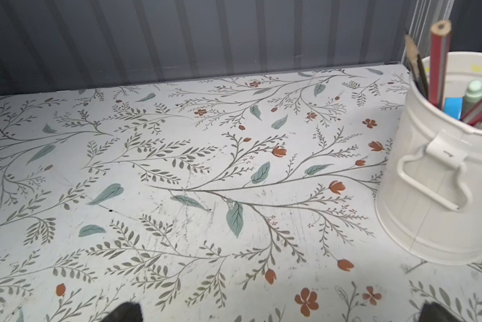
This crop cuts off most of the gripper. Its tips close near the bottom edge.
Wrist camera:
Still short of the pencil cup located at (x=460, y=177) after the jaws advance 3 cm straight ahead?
Yes.

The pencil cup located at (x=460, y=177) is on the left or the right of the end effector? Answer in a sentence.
With respect to the fingers, the pencil cup located at (x=460, y=177) is located on the right.

